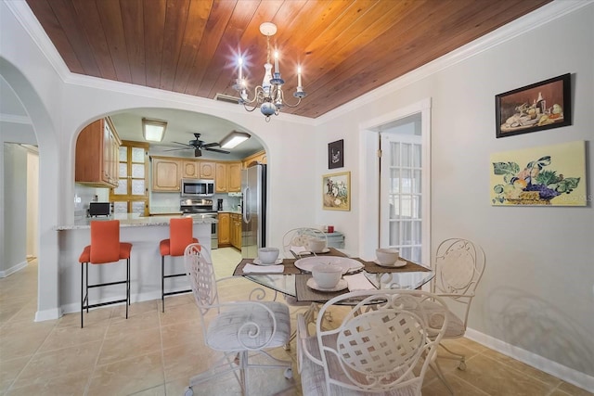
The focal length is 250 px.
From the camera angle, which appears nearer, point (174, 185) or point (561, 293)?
point (561, 293)

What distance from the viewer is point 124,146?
567 centimetres

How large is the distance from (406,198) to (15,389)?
150 inches

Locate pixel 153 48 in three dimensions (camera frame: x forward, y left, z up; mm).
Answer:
(2127, 1218, 1269)

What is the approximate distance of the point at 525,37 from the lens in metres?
1.81

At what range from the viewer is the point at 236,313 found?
1601 mm

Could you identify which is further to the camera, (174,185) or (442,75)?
(174,185)

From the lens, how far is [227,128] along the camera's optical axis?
187 inches

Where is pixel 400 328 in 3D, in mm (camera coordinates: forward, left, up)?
(945, -390, -494)

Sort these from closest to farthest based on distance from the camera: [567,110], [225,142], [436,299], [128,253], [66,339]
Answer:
[436,299] < [567,110] < [66,339] < [128,253] < [225,142]

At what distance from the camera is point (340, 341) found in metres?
0.94

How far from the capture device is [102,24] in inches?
72.0

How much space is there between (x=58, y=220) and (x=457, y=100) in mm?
3933

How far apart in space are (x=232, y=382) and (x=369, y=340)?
1208 millimetres

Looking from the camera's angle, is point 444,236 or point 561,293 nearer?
point 561,293

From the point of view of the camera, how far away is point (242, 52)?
2158 millimetres

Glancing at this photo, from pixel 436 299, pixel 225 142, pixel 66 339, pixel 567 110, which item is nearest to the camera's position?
pixel 436 299

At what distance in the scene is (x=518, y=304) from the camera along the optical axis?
1.86 m

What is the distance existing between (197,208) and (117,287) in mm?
3593

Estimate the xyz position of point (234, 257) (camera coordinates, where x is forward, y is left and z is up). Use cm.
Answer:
(534, 134, -127)

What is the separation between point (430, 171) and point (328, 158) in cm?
166

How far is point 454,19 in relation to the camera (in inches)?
69.6

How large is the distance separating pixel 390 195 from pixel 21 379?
143 inches
